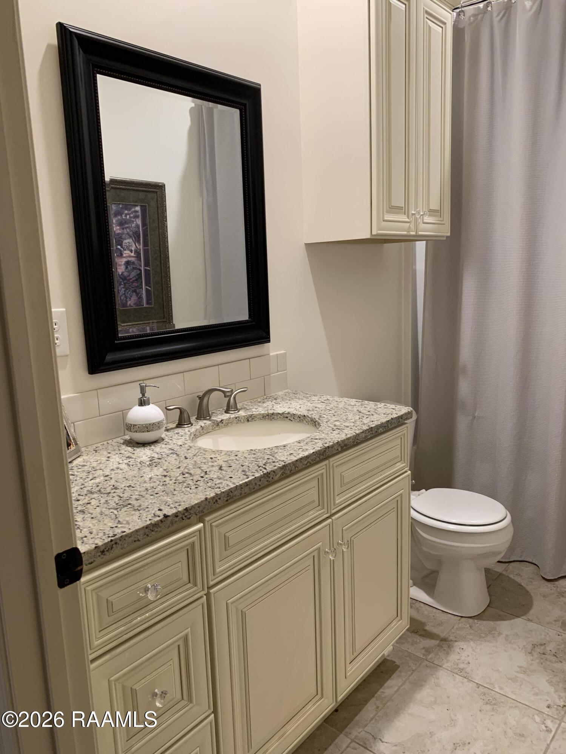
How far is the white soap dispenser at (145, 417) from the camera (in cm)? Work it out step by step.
Edge pixels: (144, 383), (144, 443)
Physical span ≈ 17.2 cm
Span in pixels = 443 - 383 = 60 px
Focal length ≈ 570 px
Depth = focal length · physical span / span in pixels = 570 · 17.2 / 60 = 163.4 cm
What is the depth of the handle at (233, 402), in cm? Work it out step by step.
Edge pixels: (240, 388), (229, 414)
Physical span ≈ 9.6 cm
Span in pixels = √((240 - 229)² + (414 - 388)²) = 28 px
Depth = focal length · physical span / span in pixels = 570 · 9.6 / 28 = 195.4 cm
